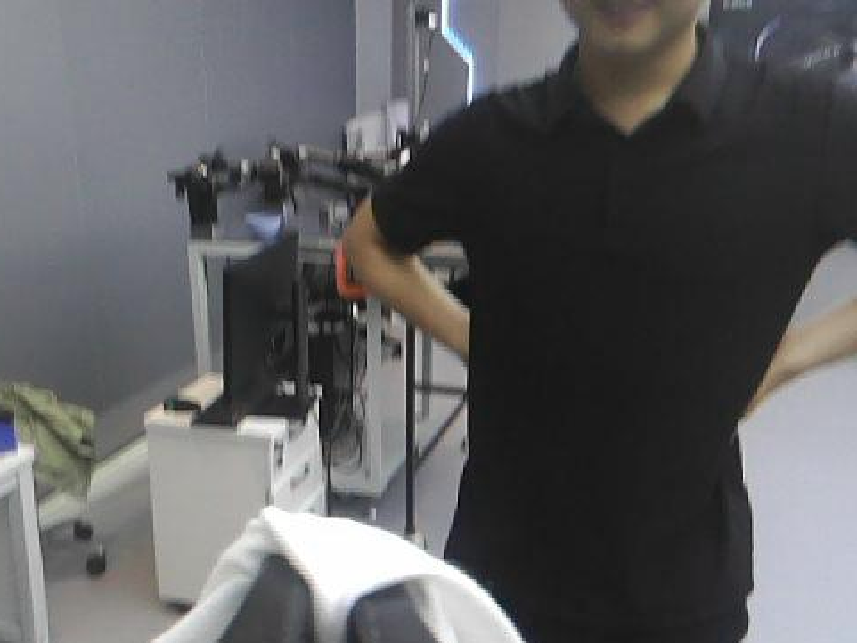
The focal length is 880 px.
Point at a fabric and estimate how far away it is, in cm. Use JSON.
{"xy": [642, 262], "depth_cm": 90.6}
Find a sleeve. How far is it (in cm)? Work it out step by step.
Pixel: (856, 170)
Endpoints: (854, 91), (854, 241)
Size in the image = 241 - 91 = 150 px
Physical size ~ 14.3 cm
Distance from the camera = focal length * physical size / size in the image = 880 * 14.3 / 150 = 83.9 cm
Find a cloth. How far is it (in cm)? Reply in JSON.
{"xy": [56, 426], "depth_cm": 282.6}
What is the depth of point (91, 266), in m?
3.641
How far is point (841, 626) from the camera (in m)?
2.432
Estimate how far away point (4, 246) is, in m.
3.227
